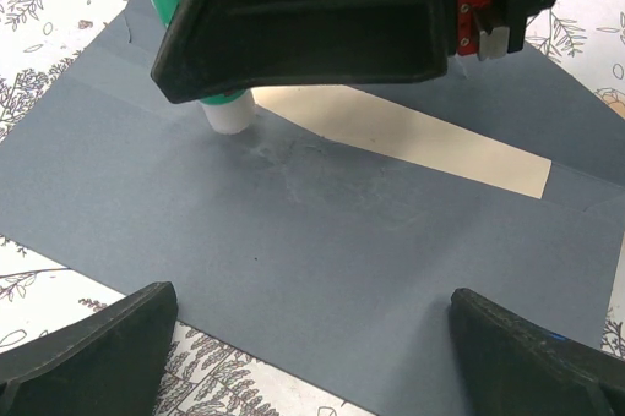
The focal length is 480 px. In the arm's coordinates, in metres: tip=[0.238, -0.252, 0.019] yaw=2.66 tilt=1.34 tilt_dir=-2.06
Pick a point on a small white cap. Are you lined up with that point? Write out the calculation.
Small white cap: pixel (232, 118)
Where the gripper would land, going straight down: (311, 302)
Offset right in the picture ≈ -0.028 m
Offset up in the picture ≈ 0.058 m
Picture right, in the arm's axes = (cos(yaw), sin(yaw)) = (cos(2.66), sin(2.66)) = (-0.886, 0.463)
Picture up, in the arm's axes = (-sin(yaw), cos(yaw)) = (-0.463, -0.886)
Move = offset right × picture right + offset up × picture up = -0.028 × (-0.886, 0.463) + 0.058 × (-0.463, -0.886) = (-0.002, -0.064) m
New position = tip + move = (0.238, -0.252) + (-0.002, -0.064) = (0.236, -0.316) m
Length of the move = √((-0.002)² + (-0.064)²) = 0.064 m
Lined up (within 0.02 m)? 0.064 ≥ 0.02, so no
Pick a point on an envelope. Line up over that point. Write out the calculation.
Envelope: pixel (316, 235)
Where the gripper would land, going straight down: (311, 302)
Offset right in the picture ≈ 0.001 m
Offset up in the picture ≈ 0.023 m
Picture right, in the arm's axes = (cos(yaw), sin(yaw)) = (cos(2.66), sin(2.66)) = (-0.886, 0.463)
Picture up, in the arm's axes = (-sin(yaw), cos(yaw)) = (-0.463, -0.886)
Move = offset right × picture right + offset up × picture up = 0.001 × (-0.886, 0.463) + 0.023 × (-0.463, -0.886) = (-0.012, -0.020) m
New position = tip + move = (0.238, -0.252) + (-0.012, -0.020) = (0.226, -0.272) m
Length of the move = √((-0.012)² + (-0.020)²) = 0.023 m
Lined up to begin with (within 0.02 m)? 0.023 ≥ 0.02, so no
